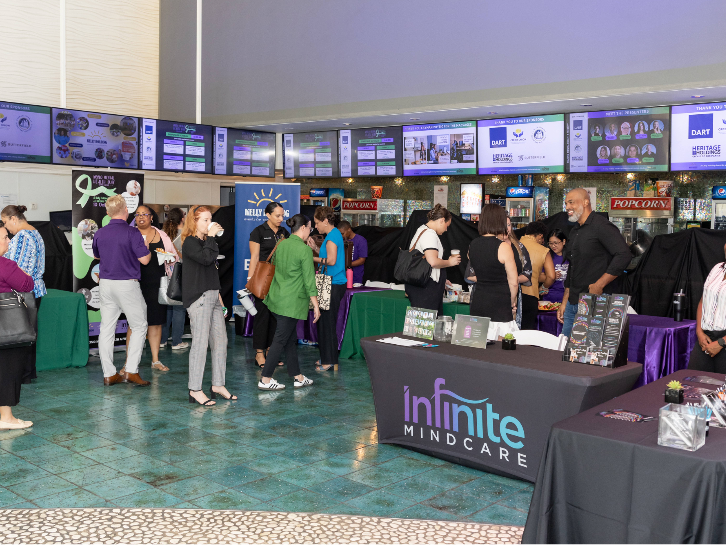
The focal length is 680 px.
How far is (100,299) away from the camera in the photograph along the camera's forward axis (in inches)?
241

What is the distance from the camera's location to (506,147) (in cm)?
785

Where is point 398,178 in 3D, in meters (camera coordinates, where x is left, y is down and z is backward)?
(-0.49, -1.29, -9.33)

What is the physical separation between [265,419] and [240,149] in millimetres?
5550

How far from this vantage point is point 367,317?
22.7 ft

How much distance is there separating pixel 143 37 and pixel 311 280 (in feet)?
22.5

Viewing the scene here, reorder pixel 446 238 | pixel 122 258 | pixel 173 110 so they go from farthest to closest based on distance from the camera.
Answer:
pixel 173 110
pixel 446 238
pixel 122 258

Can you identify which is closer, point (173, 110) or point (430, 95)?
point (430, 95)

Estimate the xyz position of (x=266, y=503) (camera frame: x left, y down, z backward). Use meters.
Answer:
(0.49, 1.16, -3.44)

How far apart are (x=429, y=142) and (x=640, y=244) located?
113 inches

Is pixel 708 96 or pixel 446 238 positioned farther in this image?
pixel 446 238

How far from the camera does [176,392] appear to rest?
18.7 feet

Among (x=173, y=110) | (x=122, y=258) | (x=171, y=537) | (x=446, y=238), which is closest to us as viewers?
(x=171, y=537)

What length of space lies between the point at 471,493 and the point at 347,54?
6188mm

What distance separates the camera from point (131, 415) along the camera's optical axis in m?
4.99

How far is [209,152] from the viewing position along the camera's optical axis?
930 centimetres

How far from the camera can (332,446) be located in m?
4.35

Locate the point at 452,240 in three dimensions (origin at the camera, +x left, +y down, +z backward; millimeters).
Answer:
(-1111, -390, -8459)

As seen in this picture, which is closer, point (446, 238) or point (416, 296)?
point (416, 296)

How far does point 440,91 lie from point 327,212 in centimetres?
221

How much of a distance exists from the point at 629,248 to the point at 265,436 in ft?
13.0

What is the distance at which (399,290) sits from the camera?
724 centimetres

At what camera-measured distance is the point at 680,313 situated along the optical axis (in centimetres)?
536
